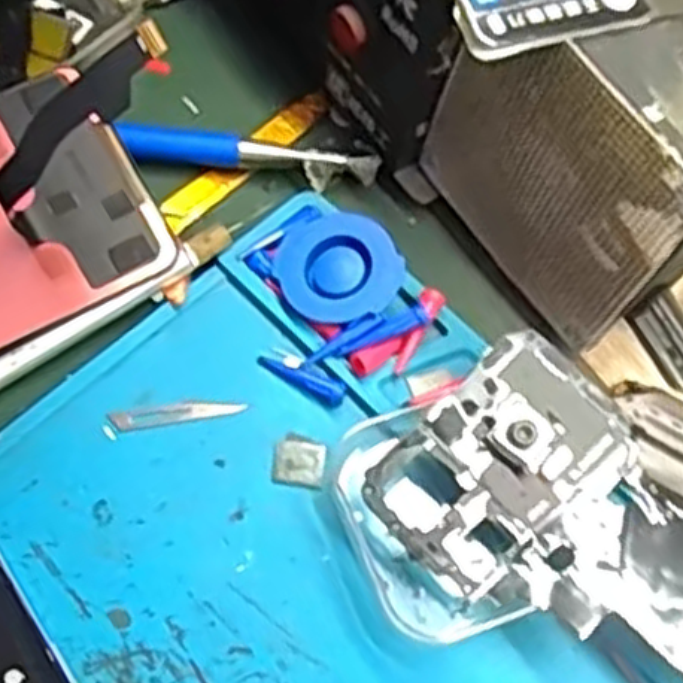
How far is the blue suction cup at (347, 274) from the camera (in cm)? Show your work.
Edge pixels: (271, 268), (406, 268)
True span ≈ 4.0 cm
Span in pixels = 406 − 271 = 135 px
Focal length ≈ 1000 px
Distance from the camera = focal length × true span / span in pixels = 1000 × 4.0 / 135 = 29.6 cm
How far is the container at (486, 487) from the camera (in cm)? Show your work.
Edge pixels: (496, 341), (494, 628)
True span ≈ 7.8 cm
Span in pixels = √((496 − 494)² + (628 − 341)²) = 287 px
Distance from the camera = focal length × true span / span in pixels = 1000 × 7.8 / 287 = 27.2 cm
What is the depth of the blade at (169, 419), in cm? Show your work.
Edge pixels: (109, 426), (246, 405)
True span ≈ 4.0 cm
Span in pixels = √((246 − 109)² + (426 − 405)²) = 139 px
Distance from the camera = focal length × true span / span in pixels = 1000 × 4.0 / 139 = 28.8 cm
